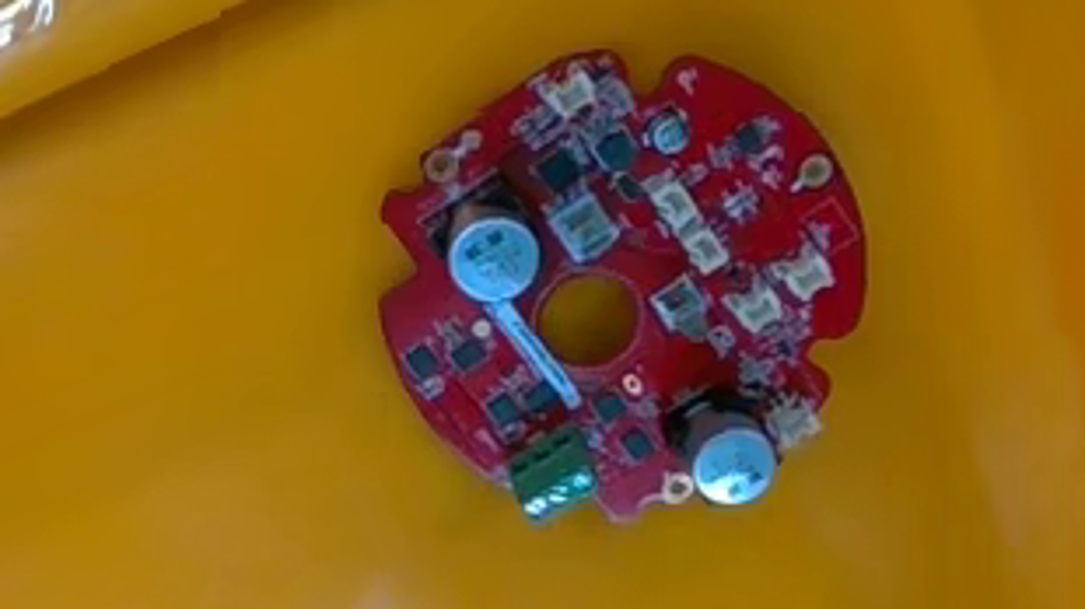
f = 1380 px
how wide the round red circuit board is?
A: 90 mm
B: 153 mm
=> A: 90 mm
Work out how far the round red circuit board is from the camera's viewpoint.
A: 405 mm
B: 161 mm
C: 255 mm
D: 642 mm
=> C: 255 mm
